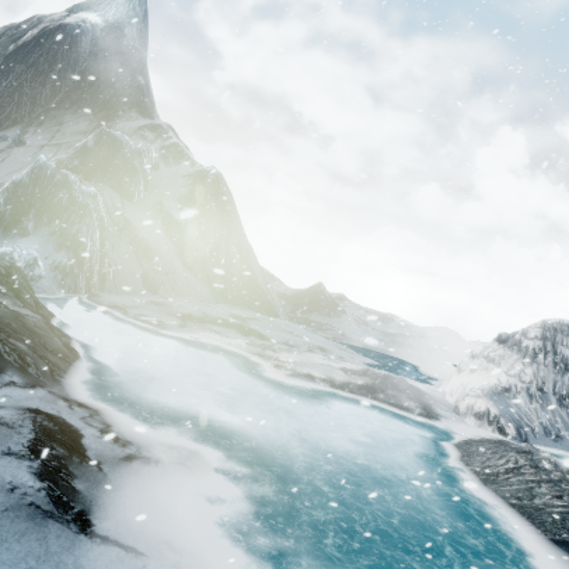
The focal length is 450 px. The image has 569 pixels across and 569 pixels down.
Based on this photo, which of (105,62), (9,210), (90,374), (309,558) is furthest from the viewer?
(105,62)

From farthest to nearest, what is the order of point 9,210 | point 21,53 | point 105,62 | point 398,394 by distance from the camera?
point 105,62 > point 21,53 > point 9,210 > point 398,394

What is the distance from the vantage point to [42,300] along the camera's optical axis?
57.2 ft

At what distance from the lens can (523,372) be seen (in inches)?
759

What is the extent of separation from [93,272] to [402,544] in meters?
19.2

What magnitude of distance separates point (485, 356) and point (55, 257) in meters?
20.1

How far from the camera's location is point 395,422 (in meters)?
14.5

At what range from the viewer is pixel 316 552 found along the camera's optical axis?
6313 millimetres

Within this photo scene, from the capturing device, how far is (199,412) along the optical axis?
33.9 feet

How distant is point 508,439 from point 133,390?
12.2 metres

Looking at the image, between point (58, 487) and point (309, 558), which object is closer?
point (58, 487)

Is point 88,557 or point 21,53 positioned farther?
point 21,53

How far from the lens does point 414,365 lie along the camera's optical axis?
103 ft

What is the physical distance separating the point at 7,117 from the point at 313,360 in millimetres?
35485

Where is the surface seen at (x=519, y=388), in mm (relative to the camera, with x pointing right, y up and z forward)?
(9134, -3976, 18590)

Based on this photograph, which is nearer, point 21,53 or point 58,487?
point 58,487

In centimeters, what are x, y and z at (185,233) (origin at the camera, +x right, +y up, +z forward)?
(-709, 373, 3136)

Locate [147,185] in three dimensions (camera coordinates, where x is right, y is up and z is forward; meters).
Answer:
(-10.28, 7.46, 32.47)

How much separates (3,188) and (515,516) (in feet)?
77.4

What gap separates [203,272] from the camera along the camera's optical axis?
31.0m

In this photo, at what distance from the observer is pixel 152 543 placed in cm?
509

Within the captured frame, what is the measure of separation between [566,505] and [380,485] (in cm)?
348

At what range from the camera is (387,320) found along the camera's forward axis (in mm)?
70888
